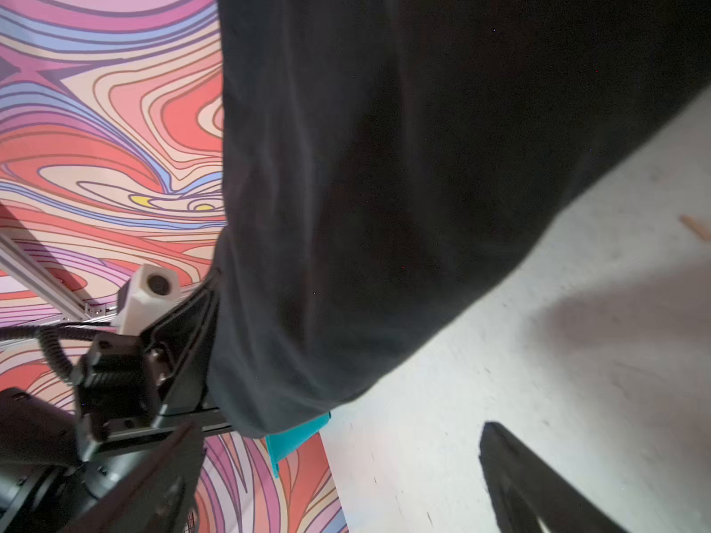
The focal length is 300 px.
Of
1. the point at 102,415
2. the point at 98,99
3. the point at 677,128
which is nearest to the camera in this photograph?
the point at 677,128

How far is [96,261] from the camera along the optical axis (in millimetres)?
596

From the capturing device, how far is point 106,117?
0.401 metres

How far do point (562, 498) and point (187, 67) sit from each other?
51.9cm

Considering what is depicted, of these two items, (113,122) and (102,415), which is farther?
(113,122)

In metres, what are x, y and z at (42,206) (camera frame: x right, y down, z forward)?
(-0.515, -0.092, 0.464)

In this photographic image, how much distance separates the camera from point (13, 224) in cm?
46.8

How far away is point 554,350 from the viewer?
0.108 m

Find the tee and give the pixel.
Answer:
[391,162]

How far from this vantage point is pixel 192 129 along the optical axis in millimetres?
461

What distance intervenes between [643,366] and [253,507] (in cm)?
71.9

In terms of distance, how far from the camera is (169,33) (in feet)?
1.168

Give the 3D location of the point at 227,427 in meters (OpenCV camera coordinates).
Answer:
(-0.092, 0.108, 0.210)

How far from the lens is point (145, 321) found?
0.238 metres

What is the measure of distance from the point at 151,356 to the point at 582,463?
234 millimetres

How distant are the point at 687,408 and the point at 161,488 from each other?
13.0 cm

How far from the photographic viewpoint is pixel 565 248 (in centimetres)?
9.7

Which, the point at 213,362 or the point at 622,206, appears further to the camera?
the point at 213,362
